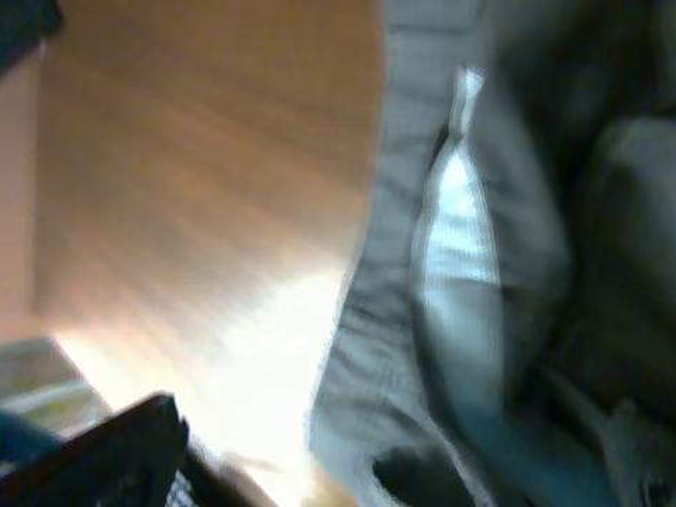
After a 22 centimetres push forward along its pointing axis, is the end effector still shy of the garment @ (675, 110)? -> No.
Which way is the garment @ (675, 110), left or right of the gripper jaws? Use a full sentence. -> The lateral correction needed for the garment @ (675, 110) is to the right.
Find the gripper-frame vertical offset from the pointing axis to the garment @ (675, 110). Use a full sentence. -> The TCP, moving up or down in the tool frame to center on the garment @ (675, 110), needs to go 4.8 centimetres up.
